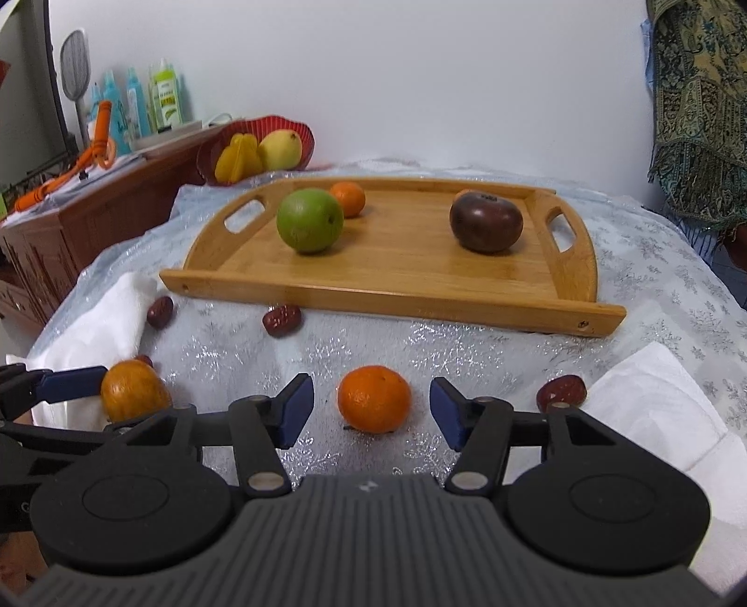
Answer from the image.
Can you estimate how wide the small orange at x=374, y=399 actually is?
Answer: 1.5 in
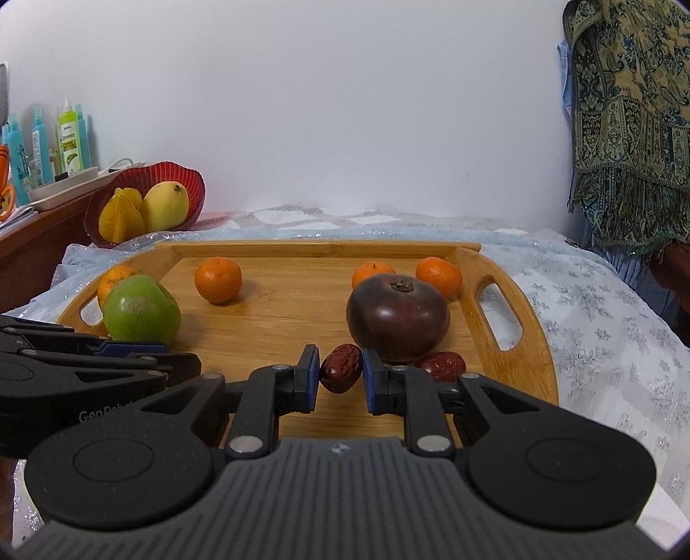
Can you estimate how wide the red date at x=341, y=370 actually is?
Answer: 0.7 in
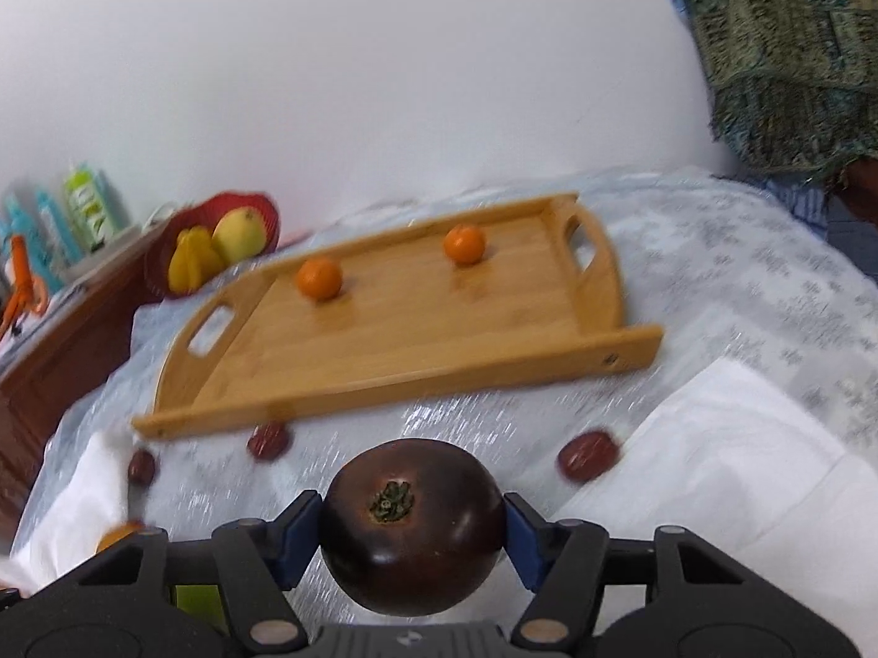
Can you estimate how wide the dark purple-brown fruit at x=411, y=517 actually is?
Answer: 2.1 in
